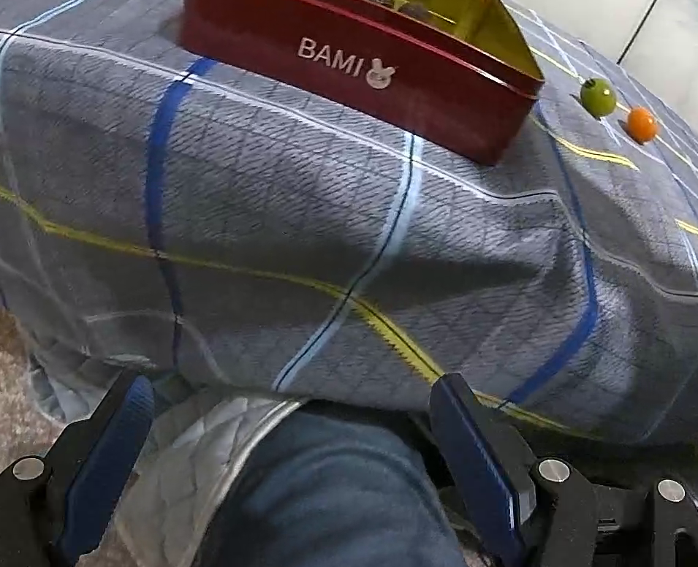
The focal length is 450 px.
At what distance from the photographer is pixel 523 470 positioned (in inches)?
2.98

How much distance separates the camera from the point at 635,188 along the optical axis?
265 mm

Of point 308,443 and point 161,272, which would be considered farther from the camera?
point 308,443

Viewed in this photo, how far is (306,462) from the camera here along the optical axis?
0.257 m

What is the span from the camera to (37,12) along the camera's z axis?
0.568ft

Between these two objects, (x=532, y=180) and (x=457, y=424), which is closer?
(x=457, y=424)

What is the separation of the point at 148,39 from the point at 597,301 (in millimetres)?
251

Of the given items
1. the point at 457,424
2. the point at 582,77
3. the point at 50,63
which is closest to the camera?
the point at 457,424

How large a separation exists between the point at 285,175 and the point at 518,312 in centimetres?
12.0

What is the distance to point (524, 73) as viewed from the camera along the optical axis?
0.175 metres

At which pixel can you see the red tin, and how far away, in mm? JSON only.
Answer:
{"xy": [352, 54], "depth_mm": 181}

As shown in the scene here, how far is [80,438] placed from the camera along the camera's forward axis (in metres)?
0.073

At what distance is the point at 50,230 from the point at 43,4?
0.142 meters

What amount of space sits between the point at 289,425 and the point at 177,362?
0.320 ft

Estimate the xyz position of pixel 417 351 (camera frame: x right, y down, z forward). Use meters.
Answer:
(0.034, 0.034, 0.219)

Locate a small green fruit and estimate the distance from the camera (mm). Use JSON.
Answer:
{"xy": [598, 98], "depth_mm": 340}

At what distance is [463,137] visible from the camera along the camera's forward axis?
0.205 m

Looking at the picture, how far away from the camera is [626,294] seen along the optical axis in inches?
7.73

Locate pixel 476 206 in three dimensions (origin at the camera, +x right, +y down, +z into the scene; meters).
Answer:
(0.056, -0.033, 0.190)
